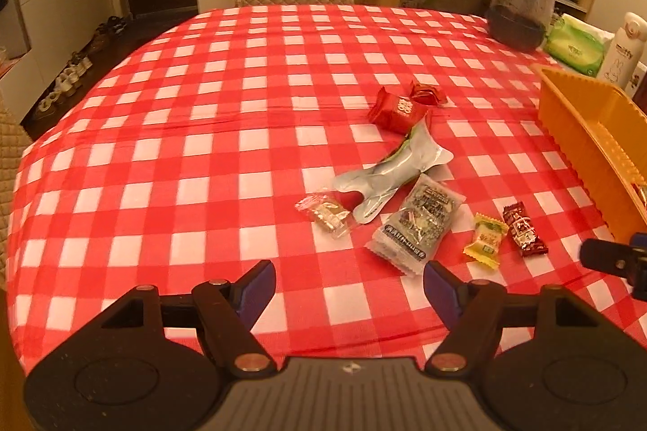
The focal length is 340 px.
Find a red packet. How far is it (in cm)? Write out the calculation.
Position in the image: (393, 112)
Edges: (394, 131), (408, 98)
Apparent size = √((408 − 394)² + (131 − 98)²) = 36 px
Real size ≈ 3.7 cm
Depth = focal length × real size / apparent size = 340 × 3.7 / 36 = 34.9 cm
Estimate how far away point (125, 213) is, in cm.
23.7
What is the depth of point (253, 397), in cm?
4.9
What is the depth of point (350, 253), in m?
0.24
